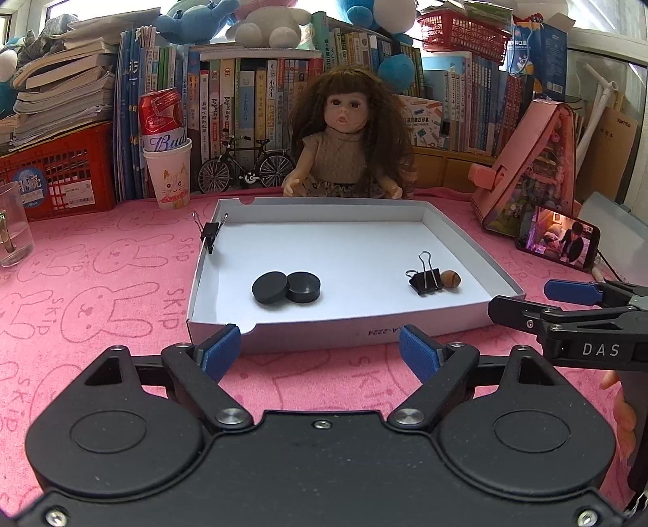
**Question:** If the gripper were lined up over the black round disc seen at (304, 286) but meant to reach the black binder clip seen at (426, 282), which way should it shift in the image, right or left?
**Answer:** Right.

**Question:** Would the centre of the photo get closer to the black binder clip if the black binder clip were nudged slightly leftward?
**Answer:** Yes.

